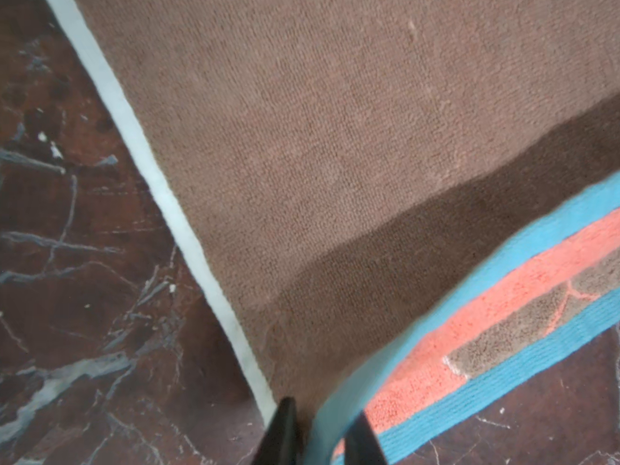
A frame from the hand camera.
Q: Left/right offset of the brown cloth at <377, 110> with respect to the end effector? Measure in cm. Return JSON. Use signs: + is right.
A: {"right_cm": 2.1}
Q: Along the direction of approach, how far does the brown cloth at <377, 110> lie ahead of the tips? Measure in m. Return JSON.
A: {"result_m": 0.057}
